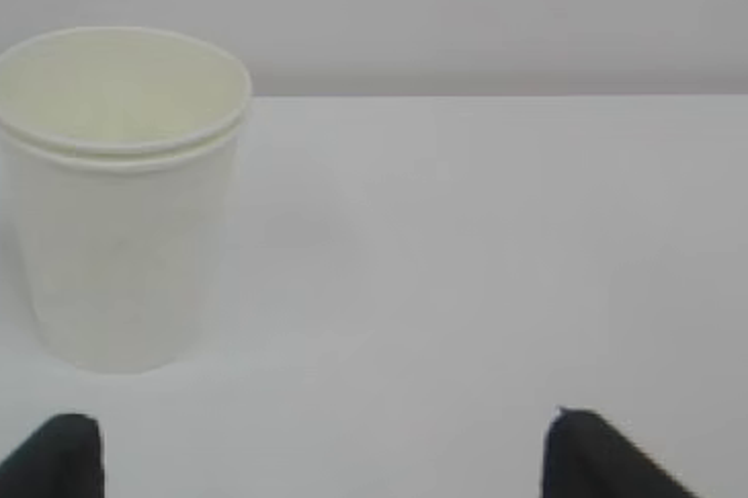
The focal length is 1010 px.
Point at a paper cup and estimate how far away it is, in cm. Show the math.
Pixel: (115, 121)
Opposite edges: (58, 354), (130, 28)
Size in the image = √((130 − 58)² + (354 − 28)²) = 334 px
Real size ≈ 10.2 cm
Depth = focal length × real size ÷ size in the image = 1010 × 10.2 ÷ 334 = 30.8 cm
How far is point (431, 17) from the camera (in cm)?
47.9
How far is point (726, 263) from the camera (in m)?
0.381
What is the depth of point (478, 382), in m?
0.315
